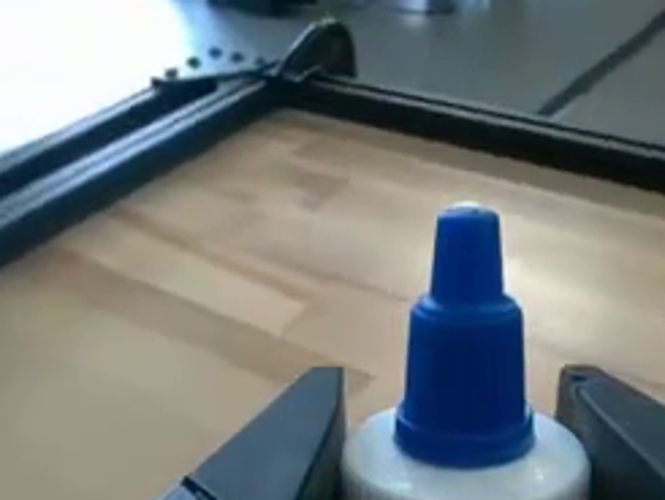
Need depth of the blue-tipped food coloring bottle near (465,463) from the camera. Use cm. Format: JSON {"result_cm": 8.5}
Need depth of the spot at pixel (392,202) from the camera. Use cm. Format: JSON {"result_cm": 45.3}
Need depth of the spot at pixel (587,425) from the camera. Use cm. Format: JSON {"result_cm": 9.1}
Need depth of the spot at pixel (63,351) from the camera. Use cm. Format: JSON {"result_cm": 37.5}
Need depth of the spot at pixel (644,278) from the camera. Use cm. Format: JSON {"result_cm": 37.3}
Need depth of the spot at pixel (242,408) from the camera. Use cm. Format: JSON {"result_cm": 33.0}
